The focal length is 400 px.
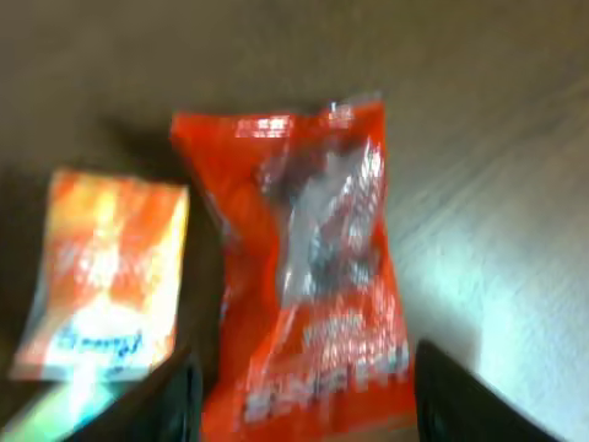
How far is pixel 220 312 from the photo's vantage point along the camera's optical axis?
201 millimetres

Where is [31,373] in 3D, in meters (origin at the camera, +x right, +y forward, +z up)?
(-0.098, 0.150, -0.057)

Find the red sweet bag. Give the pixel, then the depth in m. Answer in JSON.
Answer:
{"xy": [309, 246], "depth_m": 0.178}

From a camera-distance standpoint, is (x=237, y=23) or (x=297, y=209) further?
(x=237, y=23)

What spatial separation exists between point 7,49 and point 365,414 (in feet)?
0.767

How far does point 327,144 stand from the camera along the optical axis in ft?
0.597

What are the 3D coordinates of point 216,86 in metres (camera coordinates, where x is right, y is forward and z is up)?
(-0.040, 0.207, 0.069)

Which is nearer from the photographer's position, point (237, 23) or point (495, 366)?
point (237, 23)

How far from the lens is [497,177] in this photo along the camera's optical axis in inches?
10.31

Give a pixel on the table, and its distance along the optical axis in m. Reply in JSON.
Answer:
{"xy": [567, 184], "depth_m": 0.283}

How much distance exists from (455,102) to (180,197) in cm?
18.6

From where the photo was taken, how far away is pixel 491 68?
26.5cm

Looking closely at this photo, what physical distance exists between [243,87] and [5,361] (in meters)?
0.166

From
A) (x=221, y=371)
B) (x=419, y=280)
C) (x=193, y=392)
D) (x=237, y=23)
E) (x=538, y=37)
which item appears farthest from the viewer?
(x=538, y=37)

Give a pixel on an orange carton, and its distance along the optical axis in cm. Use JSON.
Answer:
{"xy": [101, 283], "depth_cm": 15.7}

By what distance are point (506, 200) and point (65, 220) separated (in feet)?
0.839

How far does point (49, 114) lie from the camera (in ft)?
0.599

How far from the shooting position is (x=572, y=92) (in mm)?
290

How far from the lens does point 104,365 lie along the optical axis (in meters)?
0.156

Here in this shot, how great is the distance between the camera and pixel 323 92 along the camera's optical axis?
225 mm
